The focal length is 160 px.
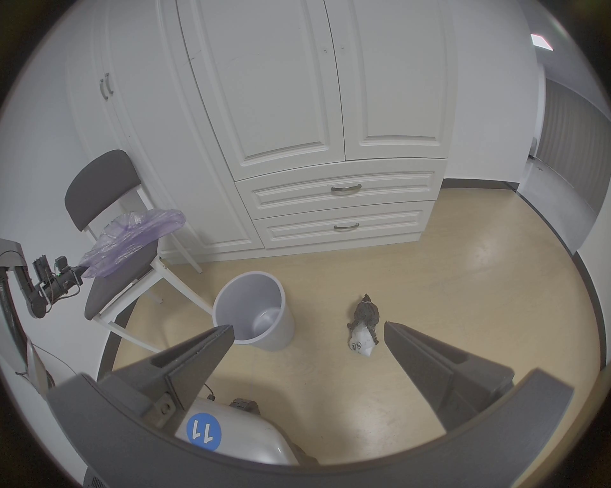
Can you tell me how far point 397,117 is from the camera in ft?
1.26

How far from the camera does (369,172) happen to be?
52.0 cm

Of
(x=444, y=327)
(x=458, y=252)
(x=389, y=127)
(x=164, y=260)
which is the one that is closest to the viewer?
(x=389, y=127)

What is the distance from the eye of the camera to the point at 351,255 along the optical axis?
0.80m

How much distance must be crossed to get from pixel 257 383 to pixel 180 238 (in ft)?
2.62

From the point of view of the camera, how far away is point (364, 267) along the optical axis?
0.73 meters

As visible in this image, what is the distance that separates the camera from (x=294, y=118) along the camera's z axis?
1.345ft

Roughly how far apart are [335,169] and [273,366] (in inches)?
28.53

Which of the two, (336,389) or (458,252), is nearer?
(336,389)

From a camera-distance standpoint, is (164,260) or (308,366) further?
(164,260)

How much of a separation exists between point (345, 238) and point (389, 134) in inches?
18.30

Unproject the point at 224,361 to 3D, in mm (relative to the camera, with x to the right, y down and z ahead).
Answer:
(-320, 463, 530)

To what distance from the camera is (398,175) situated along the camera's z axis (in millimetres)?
524

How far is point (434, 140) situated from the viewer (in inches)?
16.24

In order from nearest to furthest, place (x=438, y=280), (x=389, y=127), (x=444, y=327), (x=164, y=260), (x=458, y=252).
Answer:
(x=389, y=127)
(x=444, y=327)
(x=438, y=280)
(x=458, y=252)
(x=164, y=260)

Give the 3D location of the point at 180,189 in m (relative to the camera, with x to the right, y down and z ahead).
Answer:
(-0.517, -0.230, 0.563)

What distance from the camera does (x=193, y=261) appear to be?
83.0 cm

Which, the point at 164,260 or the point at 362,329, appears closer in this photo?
the point at 362,329

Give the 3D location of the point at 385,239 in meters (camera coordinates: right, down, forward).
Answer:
(0.392, -0.027, 0.762)

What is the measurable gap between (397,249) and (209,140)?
92.3cm

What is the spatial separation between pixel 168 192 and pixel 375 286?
98.6cm

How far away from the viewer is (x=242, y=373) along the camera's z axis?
0.50 metres

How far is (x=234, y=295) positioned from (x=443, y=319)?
789mm
